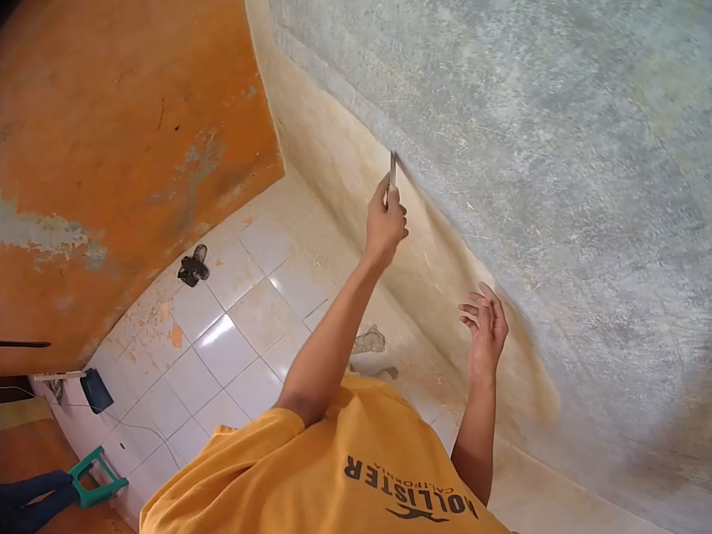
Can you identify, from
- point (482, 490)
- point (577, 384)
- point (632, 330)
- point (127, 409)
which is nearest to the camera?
point (632, 330)

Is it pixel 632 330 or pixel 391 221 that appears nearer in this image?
pixel 632 330

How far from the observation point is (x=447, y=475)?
298 millimetres

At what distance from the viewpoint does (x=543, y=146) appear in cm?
24.5

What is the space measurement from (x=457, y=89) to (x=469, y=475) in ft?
1.895

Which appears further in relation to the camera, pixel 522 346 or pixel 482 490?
pixel 522 346

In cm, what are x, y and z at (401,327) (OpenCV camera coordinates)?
(23.7, 32.1, 153.9)

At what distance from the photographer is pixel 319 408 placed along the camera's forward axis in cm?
39.4

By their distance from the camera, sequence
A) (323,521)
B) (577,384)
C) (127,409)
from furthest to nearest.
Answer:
1. (127,409)
2. (577,384)
3. (323,521)

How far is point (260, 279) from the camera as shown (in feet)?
5.159

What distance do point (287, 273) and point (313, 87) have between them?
3.630 feet

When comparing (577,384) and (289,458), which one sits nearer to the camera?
(289,458)

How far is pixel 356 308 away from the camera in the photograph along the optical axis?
1.431 ft

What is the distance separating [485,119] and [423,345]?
1.372 metres

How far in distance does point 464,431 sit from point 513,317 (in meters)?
0.251

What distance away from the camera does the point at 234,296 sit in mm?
1550

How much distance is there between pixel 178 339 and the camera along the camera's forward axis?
1500mm

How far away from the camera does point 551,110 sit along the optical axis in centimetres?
20.7

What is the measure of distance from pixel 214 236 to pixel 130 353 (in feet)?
3.201

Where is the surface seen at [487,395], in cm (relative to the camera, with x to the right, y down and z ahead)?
(21.2, 21.0, 41.6)

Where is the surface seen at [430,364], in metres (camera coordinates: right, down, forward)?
(0.402, 0.535, 1.518)

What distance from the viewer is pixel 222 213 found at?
1.510m

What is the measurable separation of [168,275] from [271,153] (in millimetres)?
948
